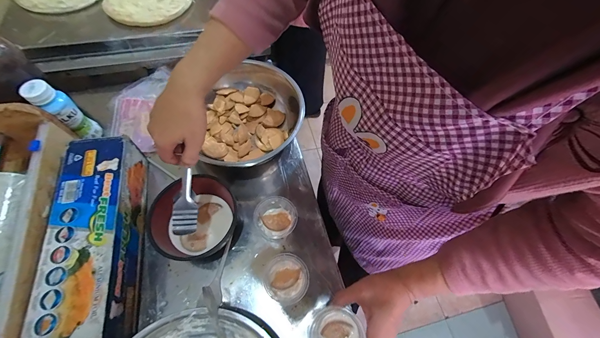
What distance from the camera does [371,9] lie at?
166mm

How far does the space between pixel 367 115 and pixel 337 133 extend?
0.687ft

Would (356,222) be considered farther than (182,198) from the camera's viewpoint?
Yes

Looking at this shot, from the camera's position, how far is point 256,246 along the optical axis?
18.74 inches

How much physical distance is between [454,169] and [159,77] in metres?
0.677

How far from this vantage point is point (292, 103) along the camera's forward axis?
2.022 feet

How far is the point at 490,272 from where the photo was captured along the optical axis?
0.955 feet

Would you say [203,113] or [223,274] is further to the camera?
[223,274]

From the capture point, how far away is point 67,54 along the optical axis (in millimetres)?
610

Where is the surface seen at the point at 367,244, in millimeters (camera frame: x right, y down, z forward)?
(152, 169, 584)

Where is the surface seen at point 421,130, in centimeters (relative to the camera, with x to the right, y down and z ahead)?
(8.4, -2.7, 18.1)

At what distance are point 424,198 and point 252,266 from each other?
0.303m

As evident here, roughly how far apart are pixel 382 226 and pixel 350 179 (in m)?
0.130

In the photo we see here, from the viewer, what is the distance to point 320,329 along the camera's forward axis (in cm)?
37.1

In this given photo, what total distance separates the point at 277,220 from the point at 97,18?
741 mm

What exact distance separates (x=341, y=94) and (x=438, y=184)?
116 mm

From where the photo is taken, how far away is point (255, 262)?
462 mm

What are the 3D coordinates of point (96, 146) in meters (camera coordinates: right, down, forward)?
(-0.354, -0.039, 0.454)

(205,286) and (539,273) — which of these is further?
(205,286)

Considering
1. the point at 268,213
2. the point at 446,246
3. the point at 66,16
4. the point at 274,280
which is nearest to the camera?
the point at 446,246

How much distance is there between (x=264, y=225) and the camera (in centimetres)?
47.9

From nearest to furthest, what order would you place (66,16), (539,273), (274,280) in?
(539,273), (274,280), (66,16)

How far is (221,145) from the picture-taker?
56.0 cm
